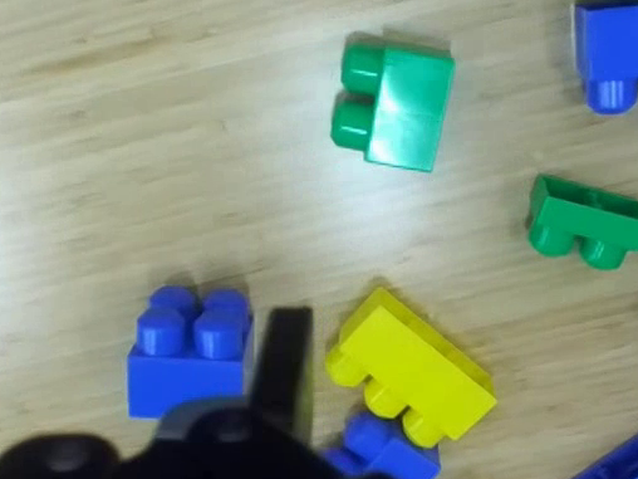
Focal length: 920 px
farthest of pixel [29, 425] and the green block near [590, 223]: pixel [29, 425]
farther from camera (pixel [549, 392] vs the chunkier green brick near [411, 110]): pixel [549, 392]
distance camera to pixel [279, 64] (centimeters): 51.6
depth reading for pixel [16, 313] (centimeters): 57.8
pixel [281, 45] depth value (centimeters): 51.2
